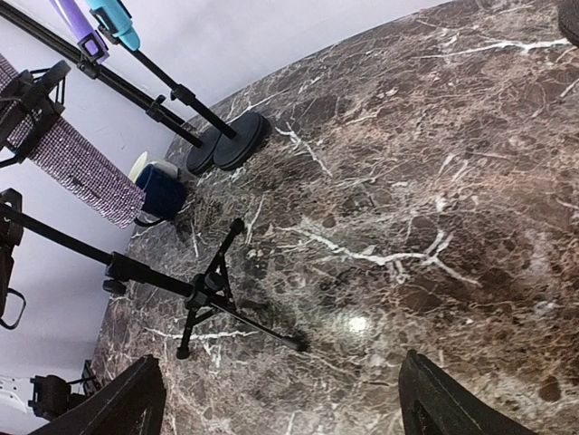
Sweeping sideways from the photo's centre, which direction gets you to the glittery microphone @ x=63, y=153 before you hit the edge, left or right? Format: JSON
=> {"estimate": "left"}
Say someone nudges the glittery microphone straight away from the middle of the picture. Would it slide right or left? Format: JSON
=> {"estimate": "left"}
